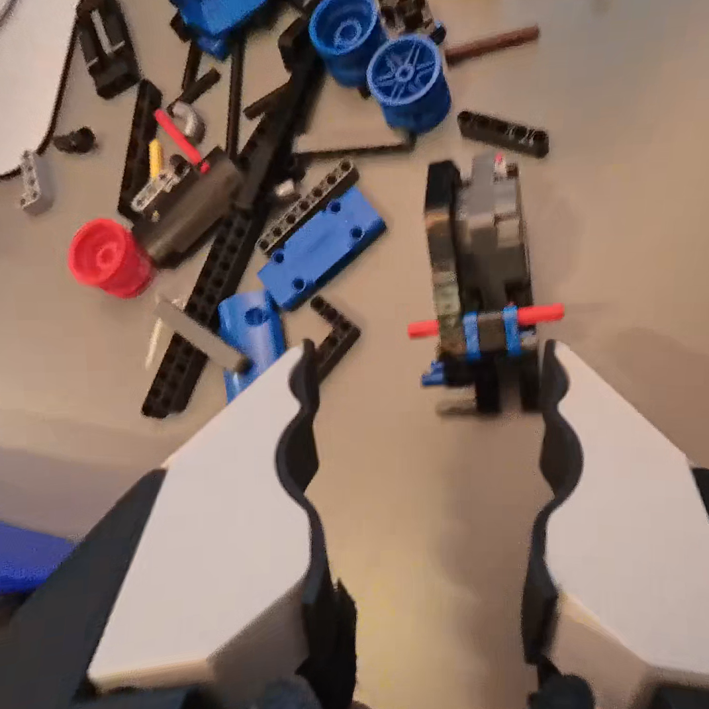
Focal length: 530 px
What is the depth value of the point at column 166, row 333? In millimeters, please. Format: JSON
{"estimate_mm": 256}
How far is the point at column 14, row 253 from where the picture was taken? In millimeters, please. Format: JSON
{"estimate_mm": 310}
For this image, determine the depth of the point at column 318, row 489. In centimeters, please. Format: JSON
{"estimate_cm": 21.6}
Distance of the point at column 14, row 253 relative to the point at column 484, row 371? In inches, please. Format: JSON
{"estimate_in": 10.2}
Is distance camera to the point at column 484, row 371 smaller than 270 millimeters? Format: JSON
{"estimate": true}
